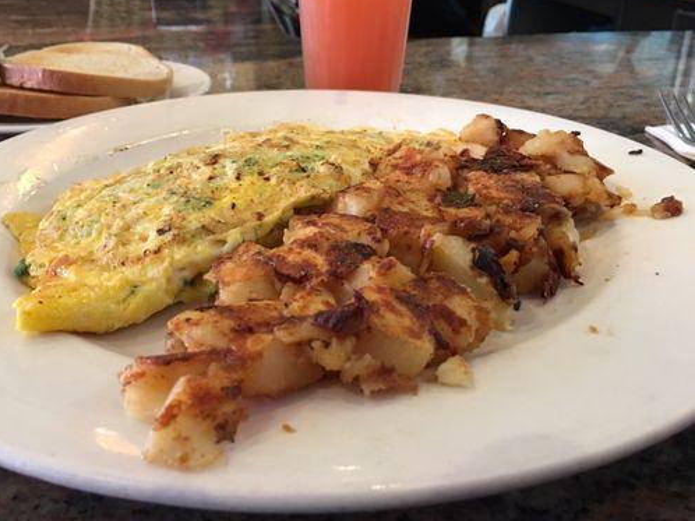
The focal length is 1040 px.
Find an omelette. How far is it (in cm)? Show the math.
Pixel: (173, 222)
Edge pixels: (14, 303), (397, 136)
Size in the image = √((397 - 14)² + (303 - 136)²) = 418 px
Actual size ≈ 16.0 cm
Distance from the camera = focal length · actual size / size in the image = 1040 · 16.0 / 418 = 39.8 cm
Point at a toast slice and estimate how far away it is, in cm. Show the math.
Pixel: (90, 70)
Edge pixels: (0, 66), (172, 73)
Size in the image = √((172 - 0)² + (73 - 66)²) = 172 px
Actual size ≈ 10.0 cm
Distance from the camera = focal length · actual size / size in the image = 1040 · 10.0 / 172 = 60.5 cm
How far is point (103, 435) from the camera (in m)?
0.28
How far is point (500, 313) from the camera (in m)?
0.35
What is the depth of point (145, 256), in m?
0.37
